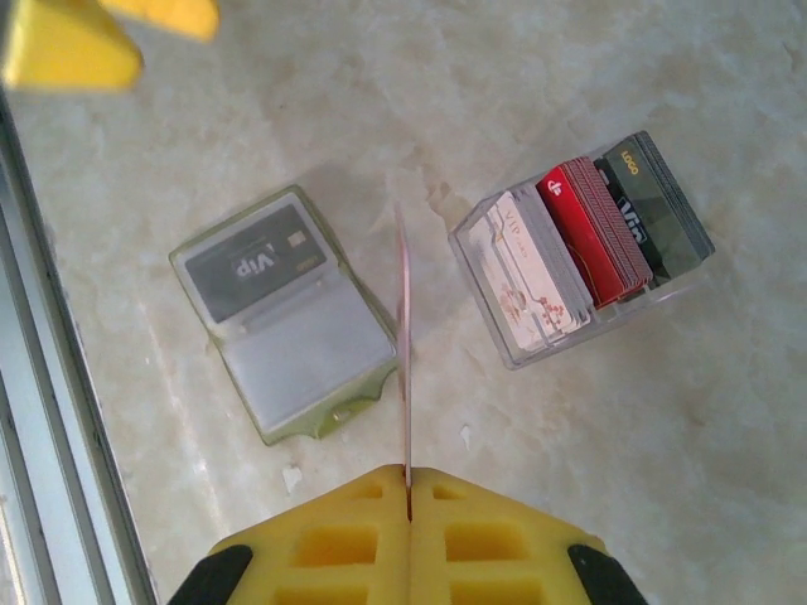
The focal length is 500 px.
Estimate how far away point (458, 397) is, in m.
0.330
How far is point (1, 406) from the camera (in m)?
0.330
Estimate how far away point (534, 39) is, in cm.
39.9
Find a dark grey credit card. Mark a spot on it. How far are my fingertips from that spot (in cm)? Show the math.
Where the fingertips would meet: at (407, 495), depth ≈ 9.3 cm
Dark grey credit card: at (275, 251), depth ≈ 33.6 cm
Ahead = object depth - fingertip depth = 33.6 - 9.3 = 24.3 cm
Right of the fingertips ≈ -8.7 cm
Down from the fingertips ≈ -7.3 cm
Straight-line distance = √(ahead² + right² + down²) = √(24.3² + (-8.7)² + (-7.3)²) = 26.8 cm
